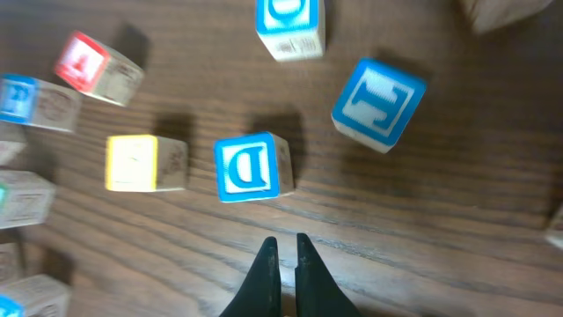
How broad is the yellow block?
0.031 m
